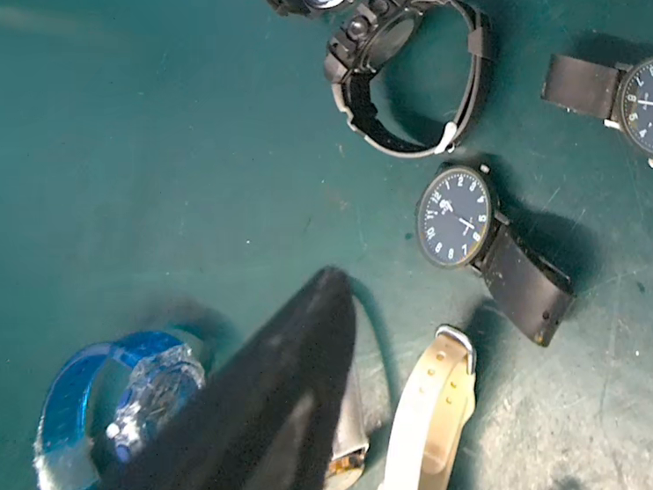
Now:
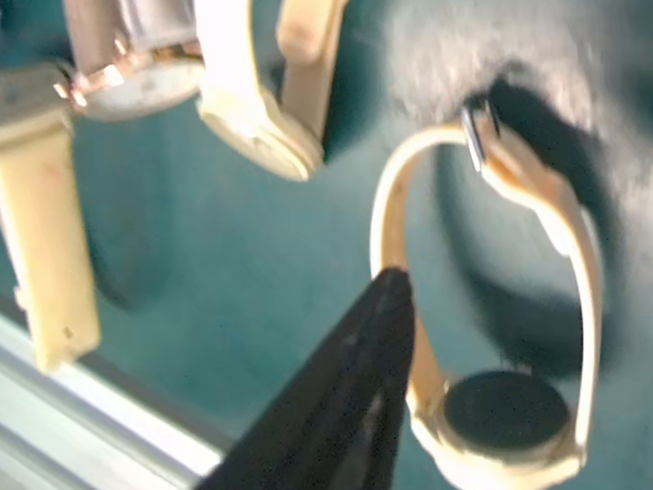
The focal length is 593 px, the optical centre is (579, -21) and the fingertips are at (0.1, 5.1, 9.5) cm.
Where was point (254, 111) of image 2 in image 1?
out of view
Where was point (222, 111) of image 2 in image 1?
out of view
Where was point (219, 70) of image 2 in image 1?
[392, 485]
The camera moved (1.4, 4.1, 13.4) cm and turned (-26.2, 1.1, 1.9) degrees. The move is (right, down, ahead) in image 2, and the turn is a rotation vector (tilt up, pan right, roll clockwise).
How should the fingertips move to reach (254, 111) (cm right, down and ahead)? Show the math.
Match in image 1: out of view, so can't triangulate
Depth ≈ 13.9 cm
Right of the camera ≈ -7.6 cm
Down from the camera ≈ 2.9 cm
Offset = (right, down, depth) − fingertips = (-7.6, 2.9, 13.9) − (0.1, 5.1, 9.5) = (-7.7, -2.2, 4.4) cm
If I closed now, would that point be between the fingertips? no
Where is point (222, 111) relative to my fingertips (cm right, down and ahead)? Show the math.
Match in image 1: out of view, so can't triangulate
Depth ≈ 14.1 cm
Right of the camera = (x − centre x) × depth / focal length = (222 − 579) × 14.1 / 593 = -8.5 cm
Down from the camera = (y − centre y) × depth / focal length = (111 − (-21)) × 14.1 / 593 = 3.1 cm
Offset = (right, down, depth) − fingertips = (-8.5, 3.1, 14.1) − (0.1, 5.1, 9.5) = (-8.6, -2.0, 4.6) cm
If I closed now, would that point be between the fingertips? no
